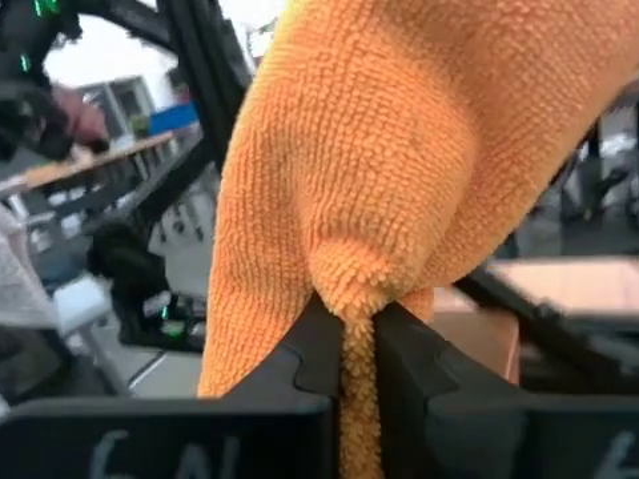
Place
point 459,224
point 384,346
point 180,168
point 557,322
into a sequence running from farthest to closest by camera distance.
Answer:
point 180,168 → point 557,322 → point 459,224 → point 384,346

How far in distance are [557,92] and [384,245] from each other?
2.03 inches

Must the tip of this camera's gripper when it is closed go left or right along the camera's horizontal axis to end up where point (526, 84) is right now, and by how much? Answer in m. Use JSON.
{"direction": "right", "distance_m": 0.035}

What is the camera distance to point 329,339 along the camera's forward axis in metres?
0.08

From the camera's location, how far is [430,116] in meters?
0.09

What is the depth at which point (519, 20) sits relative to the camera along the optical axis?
0.289 ft

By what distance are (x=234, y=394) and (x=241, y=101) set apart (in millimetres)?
262

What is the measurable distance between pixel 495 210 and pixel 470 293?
208 millimetres

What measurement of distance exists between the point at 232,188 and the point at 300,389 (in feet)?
0.18

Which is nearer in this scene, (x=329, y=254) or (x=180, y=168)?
(x=329, y=254)

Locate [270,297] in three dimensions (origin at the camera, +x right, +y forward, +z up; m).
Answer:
(-0.012, 0.102, -0.014)

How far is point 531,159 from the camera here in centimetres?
10.0

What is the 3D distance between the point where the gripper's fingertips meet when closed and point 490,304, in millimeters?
217

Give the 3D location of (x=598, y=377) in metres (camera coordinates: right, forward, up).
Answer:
(0.177, 0.272, -0.088)

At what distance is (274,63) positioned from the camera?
0.09 m

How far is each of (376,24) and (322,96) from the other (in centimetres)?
1.8

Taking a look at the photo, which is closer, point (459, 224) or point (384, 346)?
point (384, 346)

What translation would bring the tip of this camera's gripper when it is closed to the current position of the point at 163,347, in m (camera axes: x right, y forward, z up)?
(-0.191, 0.387, -0.107)

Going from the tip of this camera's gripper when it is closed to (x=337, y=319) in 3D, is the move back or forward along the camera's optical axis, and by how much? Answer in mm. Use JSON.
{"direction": "back", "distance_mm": 20}

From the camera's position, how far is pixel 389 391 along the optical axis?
0.08 metres

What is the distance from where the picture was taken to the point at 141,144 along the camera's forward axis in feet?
9.24

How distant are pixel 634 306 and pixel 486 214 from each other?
30.8 centimetres

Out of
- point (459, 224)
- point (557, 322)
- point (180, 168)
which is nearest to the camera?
point (459, 224)

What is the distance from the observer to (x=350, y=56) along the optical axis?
0.09 meters

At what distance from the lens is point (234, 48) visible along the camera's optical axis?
0.940 feet

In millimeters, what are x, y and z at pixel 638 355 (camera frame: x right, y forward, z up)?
(196, 263, -72)

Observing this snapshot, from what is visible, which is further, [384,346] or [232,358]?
[232,358]
